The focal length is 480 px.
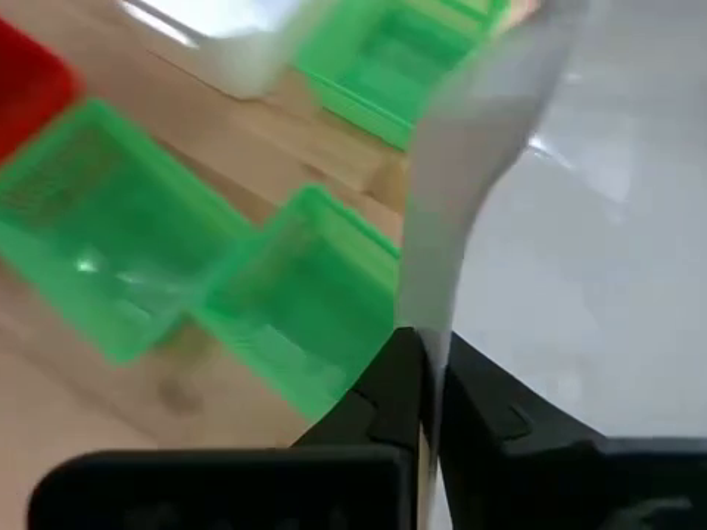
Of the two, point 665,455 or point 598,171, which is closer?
point 665,455

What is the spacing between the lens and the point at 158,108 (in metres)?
0.398

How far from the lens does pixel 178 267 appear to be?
358mm

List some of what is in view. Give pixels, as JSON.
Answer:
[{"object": "thin white wall", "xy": [466, 175]}]

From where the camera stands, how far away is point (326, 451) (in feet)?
0.118

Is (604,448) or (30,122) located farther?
(30,122)

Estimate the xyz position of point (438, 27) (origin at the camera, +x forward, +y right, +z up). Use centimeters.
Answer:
(41.7, 7.5, 21.0)

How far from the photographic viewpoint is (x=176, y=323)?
33.5cm

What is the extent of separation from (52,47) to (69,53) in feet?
0.054

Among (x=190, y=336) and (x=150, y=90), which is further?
(x=150, y=90)

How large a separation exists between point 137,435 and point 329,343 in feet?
0.462

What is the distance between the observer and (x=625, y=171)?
20.6 cm

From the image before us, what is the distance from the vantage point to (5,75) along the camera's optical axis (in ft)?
1.276

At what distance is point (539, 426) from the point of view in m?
0.061

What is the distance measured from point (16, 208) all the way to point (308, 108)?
22.3cm

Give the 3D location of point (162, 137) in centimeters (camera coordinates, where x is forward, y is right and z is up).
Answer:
(39.1, -15.2, 10.2)

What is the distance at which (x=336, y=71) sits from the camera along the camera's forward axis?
1.311 feet
